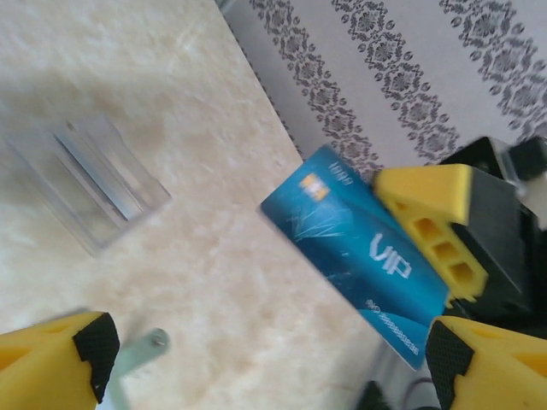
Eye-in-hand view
**Question:** How much farther forward along the gripper's axis is the blue credit card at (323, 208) than the fingertips?
**Answer:** Around 5.2 cm

**Question:** Left or right: which way must the jaws travel to line up with the blue credit card?
**Answer:** Right

**Question:** The blue credit card: how far above or below the gripper axis, as the wrist camera sees it?
**Answer:** Up: 1.2 cm

